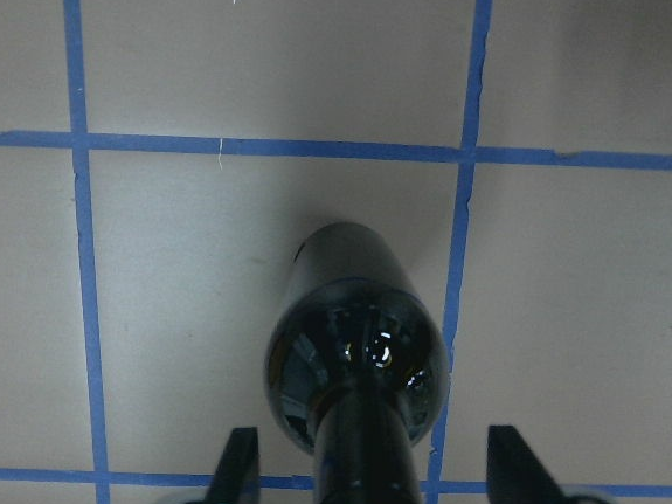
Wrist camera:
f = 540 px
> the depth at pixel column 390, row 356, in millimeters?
The camera is 185 mm from pixel column 390, row 356.
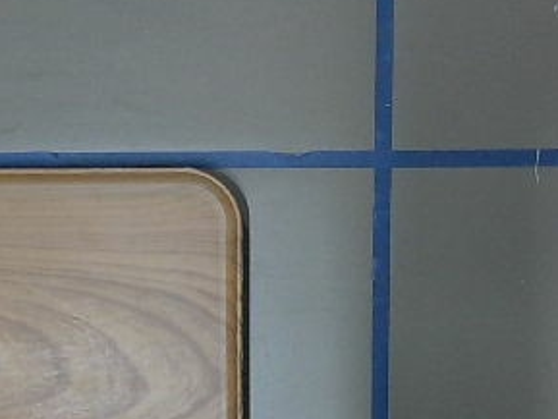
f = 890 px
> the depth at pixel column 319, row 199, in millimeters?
The camera is 520 mm from pixel column 319, row 199.
